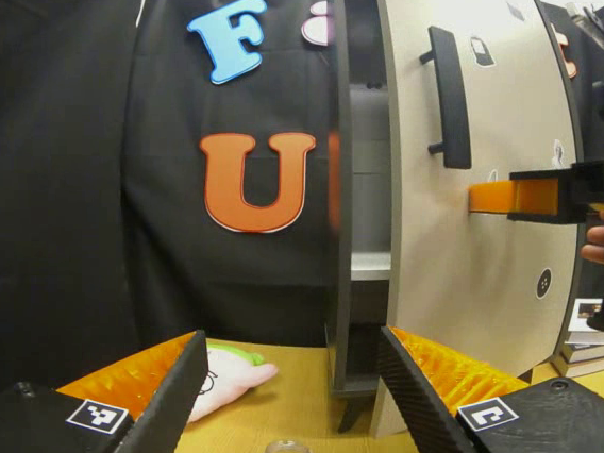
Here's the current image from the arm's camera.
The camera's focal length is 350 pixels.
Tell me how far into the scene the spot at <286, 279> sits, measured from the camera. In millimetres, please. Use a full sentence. Along the camera's viewing axis, the spot at <286, 279> is 854 millimeters out.
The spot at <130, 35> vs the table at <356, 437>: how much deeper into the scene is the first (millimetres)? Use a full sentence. The additional distance from the camera to the spot at <130, 35>, beyond the table at <356, 437>, is 304 millimeters.
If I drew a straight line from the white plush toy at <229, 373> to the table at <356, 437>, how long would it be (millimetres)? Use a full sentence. The direct distance between the white plush toy at <229, 373> and the table at <356, 437> works out to 251 millimeters.
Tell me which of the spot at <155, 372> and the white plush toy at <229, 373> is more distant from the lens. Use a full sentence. Of the spot at <155, 372> and the white plush toy at <229, 373>, the more distant from the viewpoint is the white plush toy at <229, 373>.
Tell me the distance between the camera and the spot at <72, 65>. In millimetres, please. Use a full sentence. The camera's distance to the spot at <72, 65> comes out to 618 millimeters.
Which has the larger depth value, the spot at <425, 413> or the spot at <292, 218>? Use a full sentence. Of the spot at <425, 413> and the spot at <292, 218>, the more distant from the viewpoint is the spot at <292, 218>.
